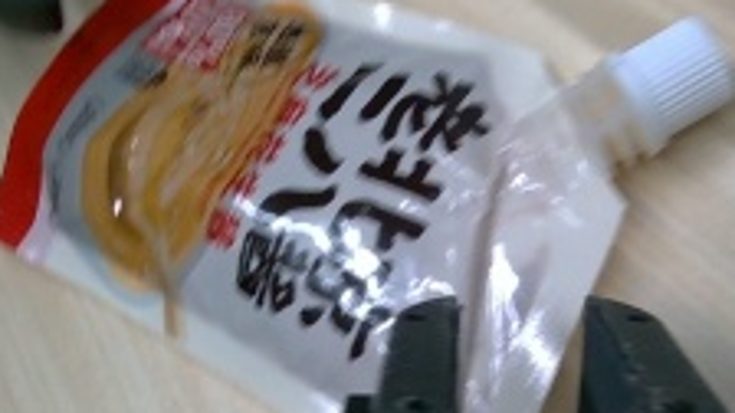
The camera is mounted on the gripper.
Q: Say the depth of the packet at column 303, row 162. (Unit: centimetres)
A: 14.5 cm
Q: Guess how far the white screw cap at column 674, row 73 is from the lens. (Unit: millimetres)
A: 127 mm
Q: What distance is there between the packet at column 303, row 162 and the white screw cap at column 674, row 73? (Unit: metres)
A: 0.073 m
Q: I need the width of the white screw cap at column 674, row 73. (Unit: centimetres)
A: 2.0 cm
